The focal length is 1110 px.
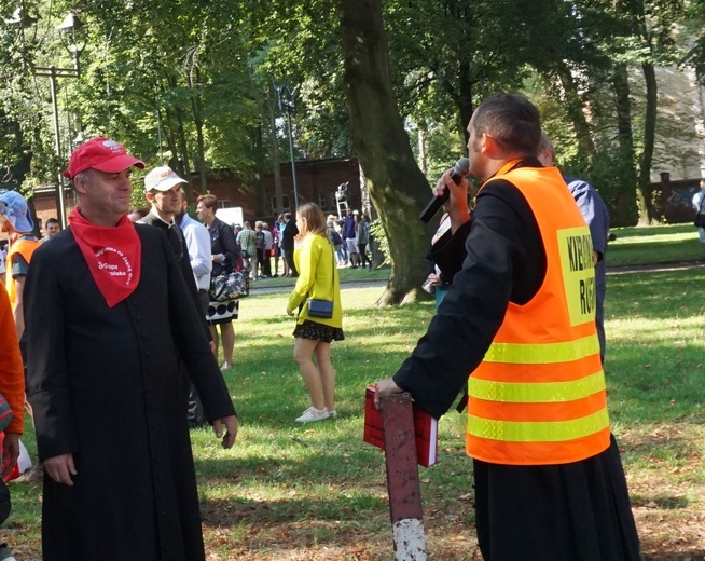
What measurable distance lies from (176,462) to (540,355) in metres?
1.57

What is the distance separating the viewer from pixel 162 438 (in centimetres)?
429

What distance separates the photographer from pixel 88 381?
4.22m

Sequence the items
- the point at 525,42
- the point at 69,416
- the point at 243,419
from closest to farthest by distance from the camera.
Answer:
the point at 69,416
the point at 243,419
the point at 525,42

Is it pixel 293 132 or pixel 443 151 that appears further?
pixel 293 132

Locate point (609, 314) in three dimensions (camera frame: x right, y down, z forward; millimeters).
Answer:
(3687, 487, 15938)

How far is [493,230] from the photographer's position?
11.9ft

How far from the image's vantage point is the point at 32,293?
428 centimetres

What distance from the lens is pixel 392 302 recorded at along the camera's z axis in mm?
19906

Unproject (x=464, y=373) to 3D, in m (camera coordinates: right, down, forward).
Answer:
(0.35, 0.30, 3.52)

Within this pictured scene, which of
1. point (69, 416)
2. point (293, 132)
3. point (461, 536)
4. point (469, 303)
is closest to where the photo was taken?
point (469, 303)

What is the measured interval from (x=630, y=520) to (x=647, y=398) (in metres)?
5.95

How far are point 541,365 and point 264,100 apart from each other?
57.0m

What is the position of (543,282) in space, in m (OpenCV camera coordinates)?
(0.63, 0.01, 3.64)

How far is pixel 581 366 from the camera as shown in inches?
146

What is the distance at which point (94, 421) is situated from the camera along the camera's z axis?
418 centimetres

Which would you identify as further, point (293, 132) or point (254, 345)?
point (293, 132)

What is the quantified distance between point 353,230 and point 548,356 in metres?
36.3

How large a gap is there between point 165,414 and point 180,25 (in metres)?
18.0

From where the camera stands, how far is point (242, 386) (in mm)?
11891

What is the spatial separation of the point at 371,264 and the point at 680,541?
30.8 metres

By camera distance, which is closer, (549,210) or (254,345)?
(549,210)

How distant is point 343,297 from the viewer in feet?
78.3
